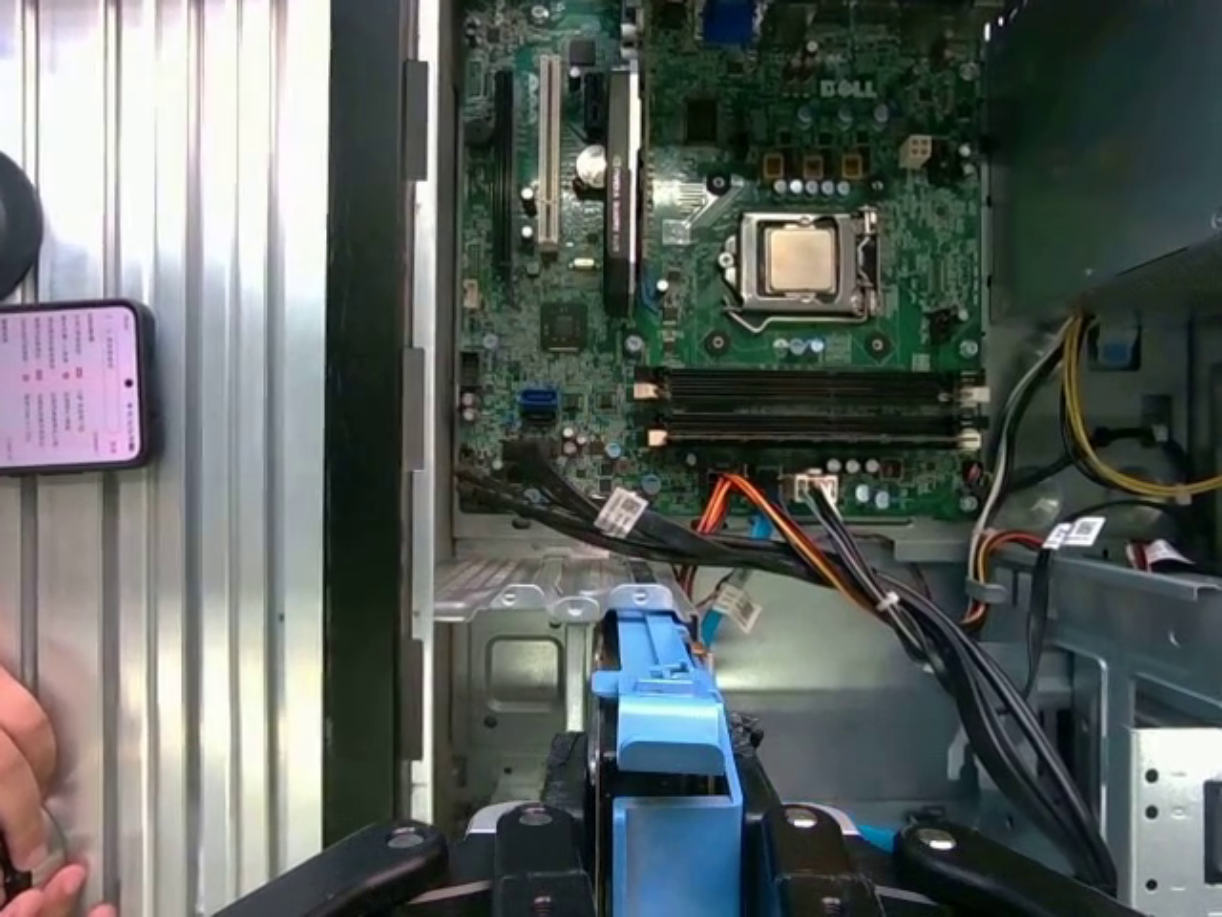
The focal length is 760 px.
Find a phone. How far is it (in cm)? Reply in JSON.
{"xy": [73, 358], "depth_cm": 34.9}
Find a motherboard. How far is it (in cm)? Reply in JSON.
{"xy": [718, 243], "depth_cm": 35.0}
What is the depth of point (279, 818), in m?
0.363
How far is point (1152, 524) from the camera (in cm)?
35.0
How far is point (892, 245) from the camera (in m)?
0.352
